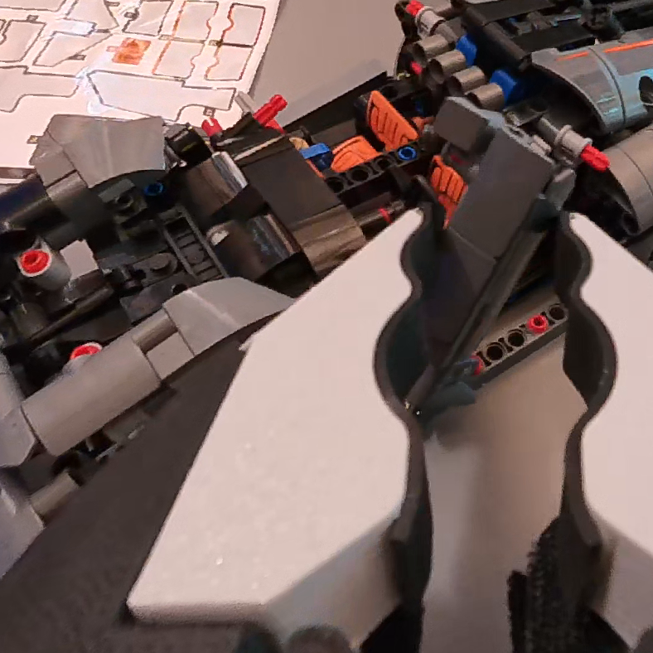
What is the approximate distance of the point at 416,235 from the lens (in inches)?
4.73

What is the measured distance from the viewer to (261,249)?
0.557 feet

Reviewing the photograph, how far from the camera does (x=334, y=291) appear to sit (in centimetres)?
10.9

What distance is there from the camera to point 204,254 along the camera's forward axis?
0.589 ft

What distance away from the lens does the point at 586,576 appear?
7.0 centimetres

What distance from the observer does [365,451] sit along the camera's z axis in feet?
0.265

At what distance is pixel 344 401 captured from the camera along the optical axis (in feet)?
0.289

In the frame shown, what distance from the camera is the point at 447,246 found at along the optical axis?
13.9cm
